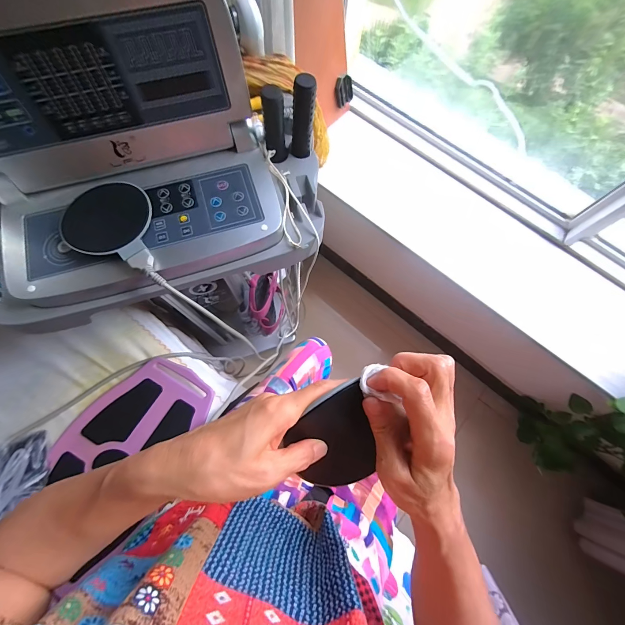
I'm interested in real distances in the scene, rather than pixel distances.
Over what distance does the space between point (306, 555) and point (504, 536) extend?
40.92 inches

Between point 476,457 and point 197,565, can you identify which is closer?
point 197,565

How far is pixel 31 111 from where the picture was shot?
33.6 centimetres

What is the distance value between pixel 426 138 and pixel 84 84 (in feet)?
2.82

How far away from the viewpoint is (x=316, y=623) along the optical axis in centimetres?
25.9

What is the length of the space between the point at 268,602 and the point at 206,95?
1.775ft

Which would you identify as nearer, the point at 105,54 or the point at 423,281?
the point at 105,54

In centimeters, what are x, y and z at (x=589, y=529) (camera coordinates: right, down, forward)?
(84.5, 66.3, 92.3)

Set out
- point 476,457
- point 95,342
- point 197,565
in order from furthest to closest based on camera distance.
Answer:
1. point 476,457
2. point 95,342
3. point 197,565

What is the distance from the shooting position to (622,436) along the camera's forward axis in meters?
0.69

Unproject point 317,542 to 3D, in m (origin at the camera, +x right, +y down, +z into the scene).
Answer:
(0.006, 0.261, 0.343)

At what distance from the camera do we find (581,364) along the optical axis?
83.5cm

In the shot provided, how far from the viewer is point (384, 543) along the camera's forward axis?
48.5 centimetres

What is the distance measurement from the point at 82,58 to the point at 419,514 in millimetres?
538

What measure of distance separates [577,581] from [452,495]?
3.849ft

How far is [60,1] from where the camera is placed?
12.08 inches

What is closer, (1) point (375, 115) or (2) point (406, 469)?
(2) point (406, 469)

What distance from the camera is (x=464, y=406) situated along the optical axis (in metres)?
1.07

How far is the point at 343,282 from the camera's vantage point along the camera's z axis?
1256 mm

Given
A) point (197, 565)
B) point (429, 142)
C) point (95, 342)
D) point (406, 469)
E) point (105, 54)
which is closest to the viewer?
point (406, 469)

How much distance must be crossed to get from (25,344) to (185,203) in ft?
1.57

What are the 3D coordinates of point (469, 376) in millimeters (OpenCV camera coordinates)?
(552, 224, 1061)

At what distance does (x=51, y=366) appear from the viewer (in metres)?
0.60
